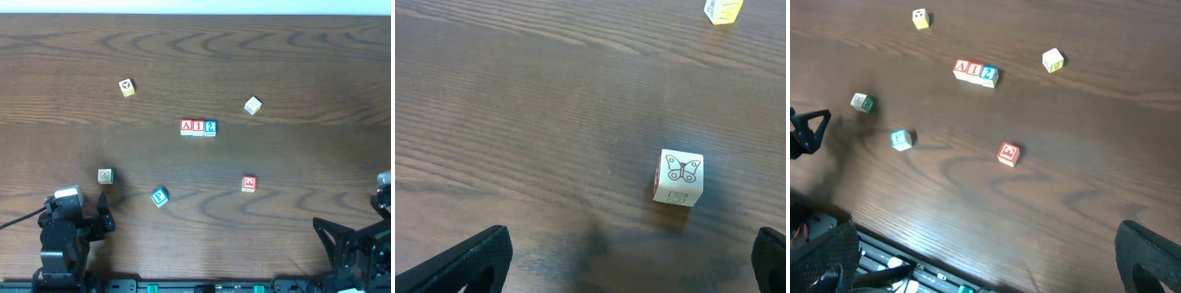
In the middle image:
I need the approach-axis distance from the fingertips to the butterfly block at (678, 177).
80 mm along the approach axis.
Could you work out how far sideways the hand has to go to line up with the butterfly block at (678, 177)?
It comes to 33 mm to the right.
